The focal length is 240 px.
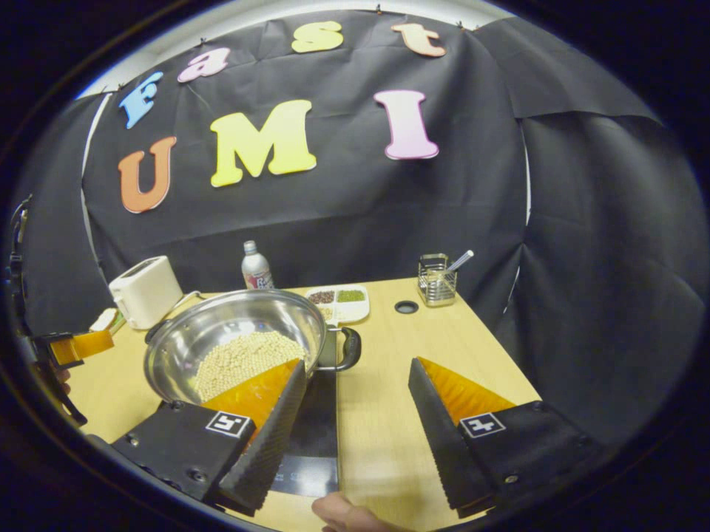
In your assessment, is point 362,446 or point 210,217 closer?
point 362,446

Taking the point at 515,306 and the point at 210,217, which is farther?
the point at 515,306

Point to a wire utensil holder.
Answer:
(437, 281)

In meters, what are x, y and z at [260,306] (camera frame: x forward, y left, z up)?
(0.379, 0.161, -0.077)

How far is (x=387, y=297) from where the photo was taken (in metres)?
0.59

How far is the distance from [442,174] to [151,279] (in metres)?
0.99

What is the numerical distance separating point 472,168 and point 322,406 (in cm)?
87.4

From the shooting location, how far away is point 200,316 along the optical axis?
0.35 metres

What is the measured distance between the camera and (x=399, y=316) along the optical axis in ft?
1.64

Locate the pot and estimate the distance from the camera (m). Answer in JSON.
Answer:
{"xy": [228, 332], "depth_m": 0.362}

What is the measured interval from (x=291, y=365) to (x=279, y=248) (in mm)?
695

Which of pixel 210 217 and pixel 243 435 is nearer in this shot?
pixel 243 435

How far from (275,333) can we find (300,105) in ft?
2.66

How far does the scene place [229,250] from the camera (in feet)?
2.49

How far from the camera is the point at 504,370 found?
0.30 meters

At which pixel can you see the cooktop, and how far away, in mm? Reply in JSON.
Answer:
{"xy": [313, 437], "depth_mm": 203}

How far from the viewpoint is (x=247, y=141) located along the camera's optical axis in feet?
2.13

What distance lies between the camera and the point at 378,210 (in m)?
0.76

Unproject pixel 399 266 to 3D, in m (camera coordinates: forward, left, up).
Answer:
(0.824, -0.154, -0.001)

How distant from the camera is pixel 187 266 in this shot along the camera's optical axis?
2.445ft
